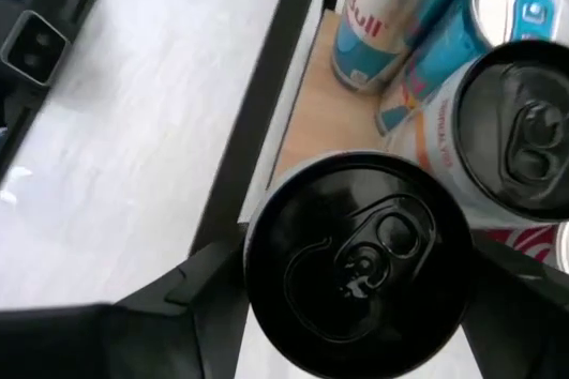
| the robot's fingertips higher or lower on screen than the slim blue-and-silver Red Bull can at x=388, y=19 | lower |
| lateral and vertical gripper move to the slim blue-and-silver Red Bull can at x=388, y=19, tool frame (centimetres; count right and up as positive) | [2.6, 7.3] |
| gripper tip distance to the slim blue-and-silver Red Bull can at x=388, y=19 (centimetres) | 12.4 |
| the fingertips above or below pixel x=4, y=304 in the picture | above |
